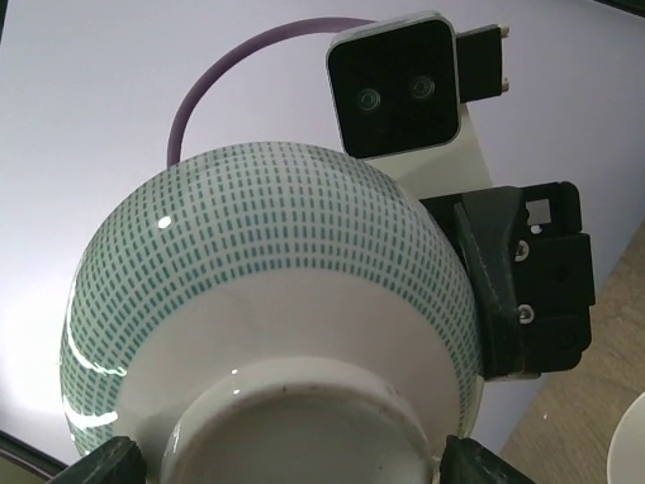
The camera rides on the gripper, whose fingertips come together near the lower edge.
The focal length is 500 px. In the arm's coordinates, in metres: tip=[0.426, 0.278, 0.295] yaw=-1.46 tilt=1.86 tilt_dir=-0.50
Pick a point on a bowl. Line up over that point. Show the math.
Bowl: pixel (261, 264)
Spot straight below the gripper: (293, 467)
Offset right in the image ≈ 0.030 m, ignoring height (the point only appears left of the landing spot because of the viewpoint)
Offset up in the image ≈ -0.012 m, ignoring height (the point only appears above the landing spot because of the viewpoint)
Image right, in the arm's axes = (cos(yaw), sin(yaw)) = (cos(-1.46), sin(-1.46)) = (0.111, -0.994)
Image up, in the arm's axes = (-sin(yaw), cos(yaw)) = (0.994, 0.111)
Move = offset right × image right + offset up × image up = 0.030 × (0.111, -0.994) + (-0.012) × (0.994, 0.111) = (-0.009, -0.031) m
New position = tip + move = (0.426, 0.278) + (-0.009, -0.031) = (0.417, 0.247) m
Length of the move = √((-0.009)² + (-0.031)²) = 0.032 m
Lined up to begin with (within 0.02 m)? 0.032 ≥ 0.02, so no
